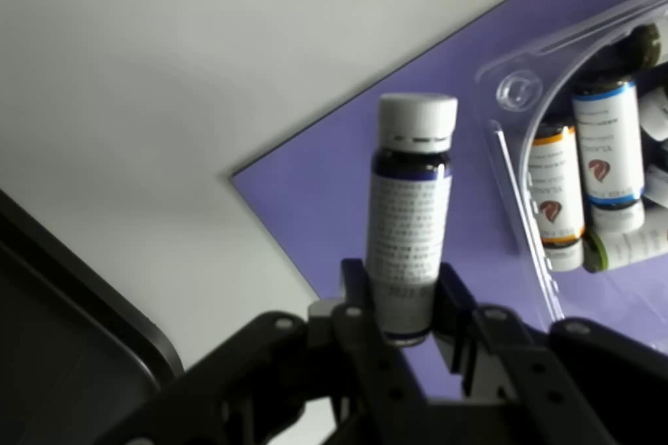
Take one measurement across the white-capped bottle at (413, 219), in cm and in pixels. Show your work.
True size ≈ 2.5 cm
Opposite edges: (368, 216), (445, 222)
Apparent size = √((445 - 368)² + (222 - 216)²) = 77 px
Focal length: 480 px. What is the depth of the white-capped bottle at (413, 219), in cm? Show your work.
Distance from the camera = focal length · true size / apparent size = 480 · 2.5 / 77 = 15.6 cm
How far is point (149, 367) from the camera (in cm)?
29.4
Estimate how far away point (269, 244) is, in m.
0.268
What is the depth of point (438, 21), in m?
0.213
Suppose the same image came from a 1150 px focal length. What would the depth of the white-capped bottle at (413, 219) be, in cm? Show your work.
Distance from the camera = focal length · true size / apparent size = 1150 · 2.5 / 77 = 37.3 cm
